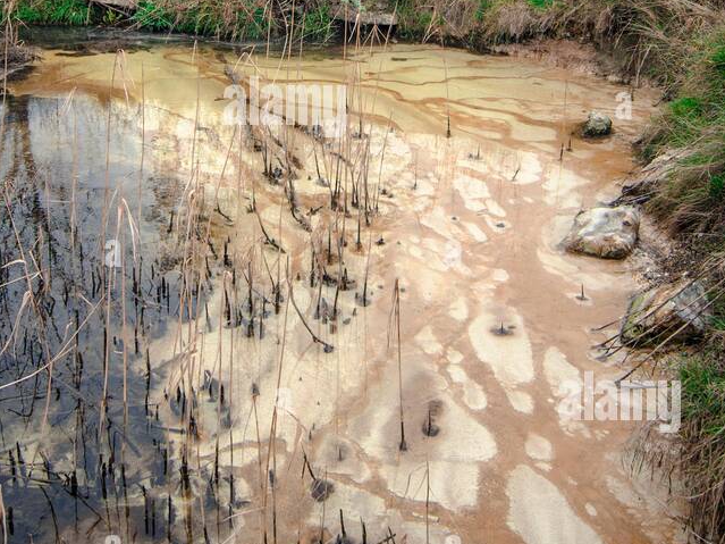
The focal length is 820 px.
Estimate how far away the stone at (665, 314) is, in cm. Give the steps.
Edges: (623, 316), (711, 316)
Actual span: about 38.0 cm
Apparent span = 711 - 623 = 88 px
Distance = focal length * actual span / apparent span = 820 * 38.0 / 88 = 354.1 cm
